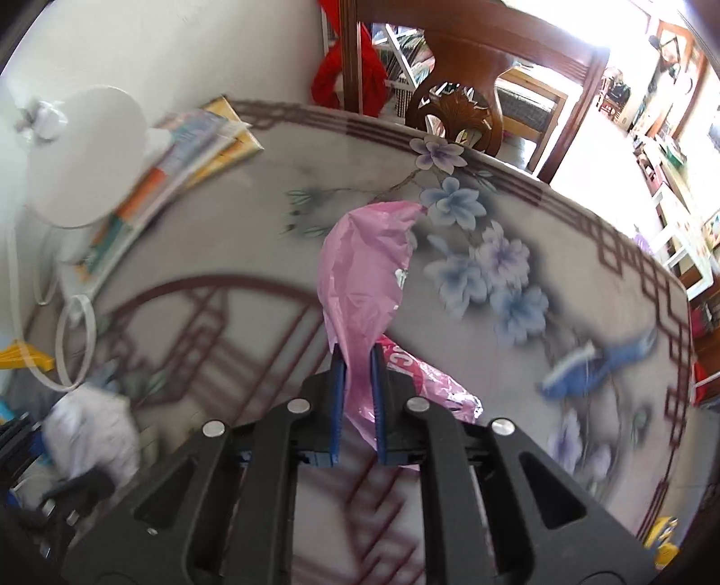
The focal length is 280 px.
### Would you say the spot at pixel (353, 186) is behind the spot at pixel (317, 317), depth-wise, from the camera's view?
yes

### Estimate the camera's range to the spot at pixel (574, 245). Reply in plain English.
From the look of it, the spot at pixel (574, 245) is 0.218 meters from the camera.

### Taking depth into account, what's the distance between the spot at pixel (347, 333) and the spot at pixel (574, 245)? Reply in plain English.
From the spot at pixel (347, 333) to the spot at pixel (574, 245) it is 0.259 meters.

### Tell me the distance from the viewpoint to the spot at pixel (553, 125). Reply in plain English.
From the look of it, the spot at pixel (553, 125) is 1.061 meters from the camera.

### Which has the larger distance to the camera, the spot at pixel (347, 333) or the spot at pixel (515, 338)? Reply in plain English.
In terms of distance to the camera, between the spot at pixel (347, 333) and the spot at pixel (515, 338) the larger belongs to the spot at pixel (515, 338).

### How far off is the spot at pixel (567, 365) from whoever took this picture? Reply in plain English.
In this image, the depth of the spot at pixel (567, 365) is roughly 0.166 meters.

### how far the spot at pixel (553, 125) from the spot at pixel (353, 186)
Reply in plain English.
The spot at pixel (553, 125) and the spot at pixel (353, 186) sit about 1.561 meters from each other.

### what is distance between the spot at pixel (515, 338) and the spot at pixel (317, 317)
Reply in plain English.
As the crow flies, the spot at pixel (515, 338) to the spot at pixel (317, 317) is 0.147 meters.

